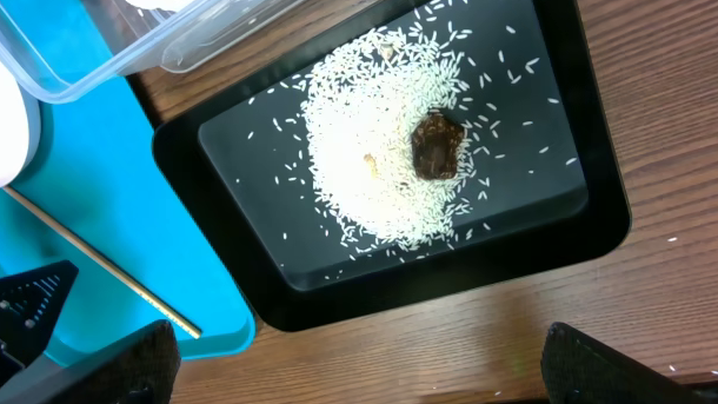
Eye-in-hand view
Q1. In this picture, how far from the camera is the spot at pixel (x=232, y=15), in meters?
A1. Estimated at 0.242 meters.

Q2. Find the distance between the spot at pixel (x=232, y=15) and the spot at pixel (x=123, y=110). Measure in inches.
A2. I get 5.2 inches.

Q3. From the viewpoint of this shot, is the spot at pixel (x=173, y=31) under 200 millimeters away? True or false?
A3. true

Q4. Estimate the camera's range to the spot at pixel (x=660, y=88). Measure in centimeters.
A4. Roughly 22.2 centimeters from the viewpoint.

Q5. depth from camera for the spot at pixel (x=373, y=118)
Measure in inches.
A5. 10.2 inches or so.

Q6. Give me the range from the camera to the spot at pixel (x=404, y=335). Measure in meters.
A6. I'd estimate 0.344 meters.

